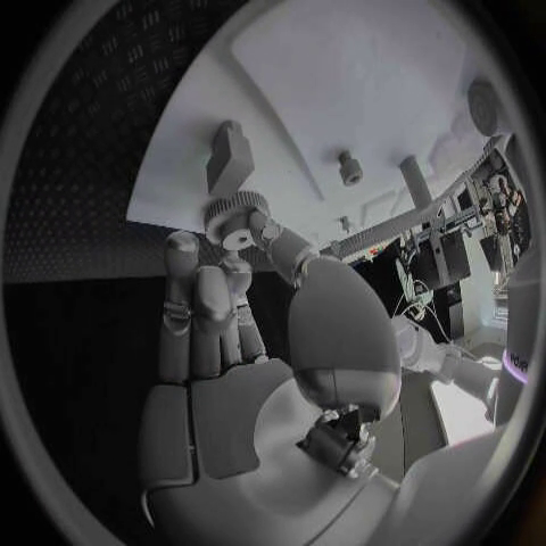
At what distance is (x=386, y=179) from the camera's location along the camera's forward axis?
109mm

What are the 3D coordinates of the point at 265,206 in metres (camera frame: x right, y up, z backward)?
(-0.003, 0.045, -0.125)

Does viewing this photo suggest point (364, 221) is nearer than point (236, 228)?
No

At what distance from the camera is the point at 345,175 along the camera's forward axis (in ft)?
0.248

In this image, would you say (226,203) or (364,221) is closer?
(226,203)

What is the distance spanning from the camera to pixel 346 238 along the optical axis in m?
0.346

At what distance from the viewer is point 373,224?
29.1cm

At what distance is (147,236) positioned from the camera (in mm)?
121

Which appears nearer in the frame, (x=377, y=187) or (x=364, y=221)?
(x=377, y=187)

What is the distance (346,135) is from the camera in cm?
6.4

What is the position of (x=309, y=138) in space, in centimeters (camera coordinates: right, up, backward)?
(2.1, 5.4, -6.4)

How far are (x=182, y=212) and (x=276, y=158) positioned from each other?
8.0cm

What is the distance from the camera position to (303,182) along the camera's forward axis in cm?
11.9

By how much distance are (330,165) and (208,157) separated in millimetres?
74

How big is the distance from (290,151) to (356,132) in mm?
42

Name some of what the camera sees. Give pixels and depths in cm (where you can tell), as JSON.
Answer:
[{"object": "grey block", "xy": [232, 154], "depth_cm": 5.0}, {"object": "gear", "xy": [233, 217], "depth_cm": 11.9}, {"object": "board", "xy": [341, 80]}]

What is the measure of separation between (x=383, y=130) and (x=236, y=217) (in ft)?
0.378

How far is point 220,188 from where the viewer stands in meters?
0.062
